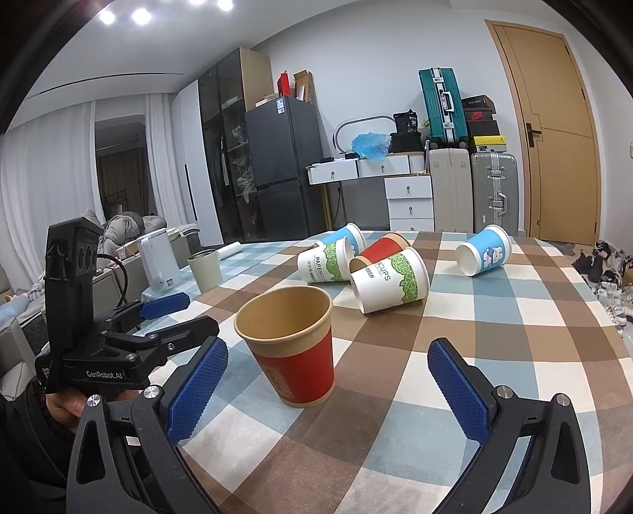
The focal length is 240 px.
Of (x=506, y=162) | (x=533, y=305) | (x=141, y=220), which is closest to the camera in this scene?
(x=533, y=305)

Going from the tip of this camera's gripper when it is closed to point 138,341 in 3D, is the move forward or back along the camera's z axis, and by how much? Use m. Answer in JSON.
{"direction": "back", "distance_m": 0.030}

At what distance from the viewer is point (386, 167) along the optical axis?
180.0 cm

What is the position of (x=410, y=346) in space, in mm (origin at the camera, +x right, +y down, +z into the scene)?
(90, 79, 242)

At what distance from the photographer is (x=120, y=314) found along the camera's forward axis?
0.505 feet

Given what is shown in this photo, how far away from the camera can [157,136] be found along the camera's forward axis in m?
2.506

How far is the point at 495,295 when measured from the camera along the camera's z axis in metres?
0.291

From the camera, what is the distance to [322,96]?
6.564 feet

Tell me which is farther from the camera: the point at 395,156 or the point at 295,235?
the point at 295,235

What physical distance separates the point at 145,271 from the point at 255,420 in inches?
35.59

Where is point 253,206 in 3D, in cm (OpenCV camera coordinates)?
(-84.5, -76.4, 261.0)

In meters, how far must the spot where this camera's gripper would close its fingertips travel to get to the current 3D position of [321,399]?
0.095

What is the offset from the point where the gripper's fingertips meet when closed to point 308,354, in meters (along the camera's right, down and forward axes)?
(-0.014, 0.019, 0.031)

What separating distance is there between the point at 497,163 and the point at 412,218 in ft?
2.764

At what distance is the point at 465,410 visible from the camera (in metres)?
0.067

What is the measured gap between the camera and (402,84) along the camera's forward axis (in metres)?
1.626

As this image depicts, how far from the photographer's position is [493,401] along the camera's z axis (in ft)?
0.185

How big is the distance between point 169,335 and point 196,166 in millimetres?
3490

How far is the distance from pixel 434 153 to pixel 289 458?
1921 millimetres

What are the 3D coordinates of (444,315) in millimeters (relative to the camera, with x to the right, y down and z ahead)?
(148, 53, 281)

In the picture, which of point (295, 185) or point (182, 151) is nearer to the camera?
point (295, 185)

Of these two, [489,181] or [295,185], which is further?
[295,185]

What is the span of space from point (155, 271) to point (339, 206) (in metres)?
1.888

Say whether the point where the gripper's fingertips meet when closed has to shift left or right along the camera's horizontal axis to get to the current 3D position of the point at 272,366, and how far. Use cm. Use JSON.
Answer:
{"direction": "left", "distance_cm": 3.9}

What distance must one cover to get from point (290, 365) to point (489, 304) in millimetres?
276

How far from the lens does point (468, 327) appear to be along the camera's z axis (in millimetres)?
248

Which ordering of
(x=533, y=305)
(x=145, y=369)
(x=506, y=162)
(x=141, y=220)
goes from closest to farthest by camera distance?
(x=145, y=369) < (x=533, y=305) < (x=506, y=162) < (x=141, y=220)
